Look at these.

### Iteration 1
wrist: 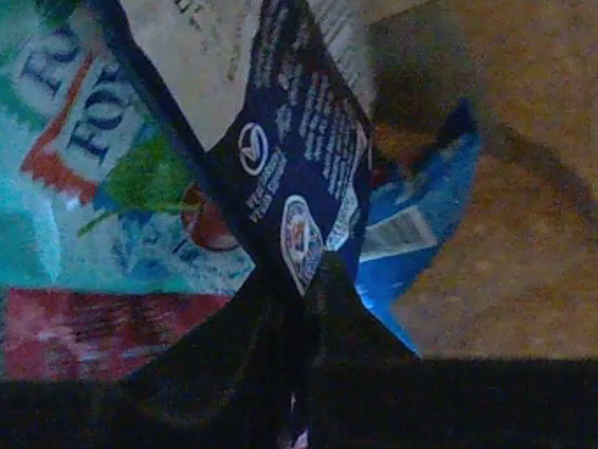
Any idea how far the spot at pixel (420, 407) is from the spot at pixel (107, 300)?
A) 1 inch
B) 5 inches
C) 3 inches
B
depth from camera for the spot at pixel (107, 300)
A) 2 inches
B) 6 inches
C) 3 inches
B
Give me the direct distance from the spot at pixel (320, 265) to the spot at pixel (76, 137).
2 inches

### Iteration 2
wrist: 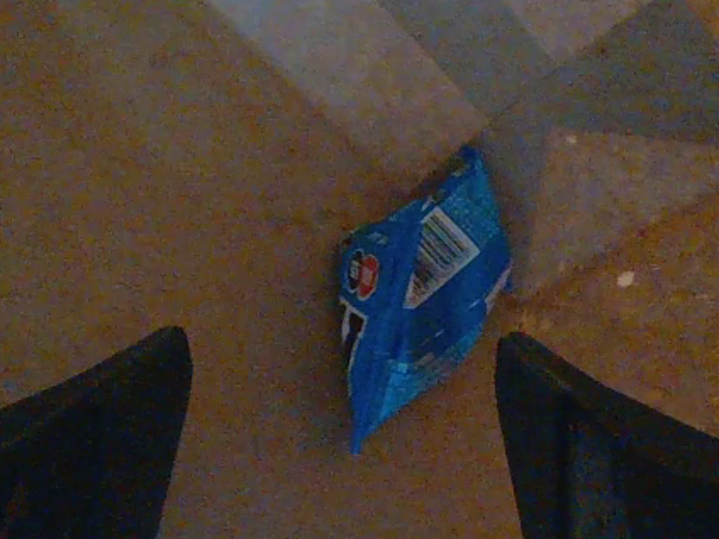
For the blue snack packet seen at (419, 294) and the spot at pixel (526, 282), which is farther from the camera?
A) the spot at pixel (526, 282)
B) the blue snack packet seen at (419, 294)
A
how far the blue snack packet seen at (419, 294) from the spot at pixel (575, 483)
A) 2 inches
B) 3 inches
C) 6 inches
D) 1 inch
C
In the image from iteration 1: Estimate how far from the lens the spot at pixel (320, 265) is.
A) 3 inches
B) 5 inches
B
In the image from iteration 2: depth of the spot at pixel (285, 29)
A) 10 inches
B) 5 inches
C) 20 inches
A
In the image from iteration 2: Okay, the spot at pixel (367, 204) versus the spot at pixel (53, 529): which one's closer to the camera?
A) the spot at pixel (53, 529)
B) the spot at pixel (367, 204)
A
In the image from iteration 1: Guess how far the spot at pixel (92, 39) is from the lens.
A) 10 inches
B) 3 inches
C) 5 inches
C
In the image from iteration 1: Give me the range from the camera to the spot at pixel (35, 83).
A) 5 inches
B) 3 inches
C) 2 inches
A
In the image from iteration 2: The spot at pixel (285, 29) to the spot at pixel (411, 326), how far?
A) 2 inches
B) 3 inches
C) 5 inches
C
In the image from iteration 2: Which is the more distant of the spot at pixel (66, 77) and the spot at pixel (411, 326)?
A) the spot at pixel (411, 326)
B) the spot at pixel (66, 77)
A
